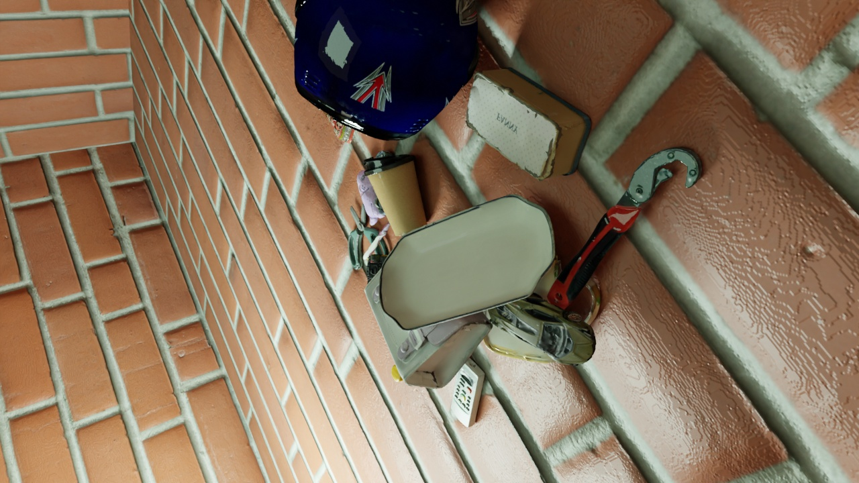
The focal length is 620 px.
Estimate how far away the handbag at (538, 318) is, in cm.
86.0
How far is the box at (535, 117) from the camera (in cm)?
79.2
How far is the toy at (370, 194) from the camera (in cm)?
120.9
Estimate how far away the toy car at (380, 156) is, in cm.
114.4
